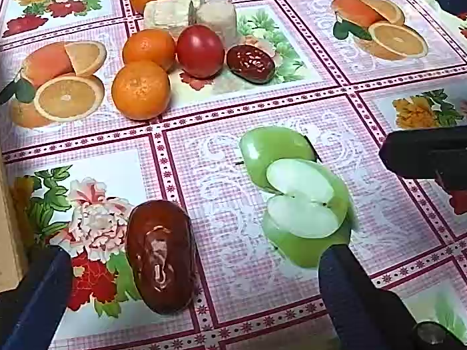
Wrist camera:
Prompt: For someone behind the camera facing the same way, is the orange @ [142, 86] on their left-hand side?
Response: yes

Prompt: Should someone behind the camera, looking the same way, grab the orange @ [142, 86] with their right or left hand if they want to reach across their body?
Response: right

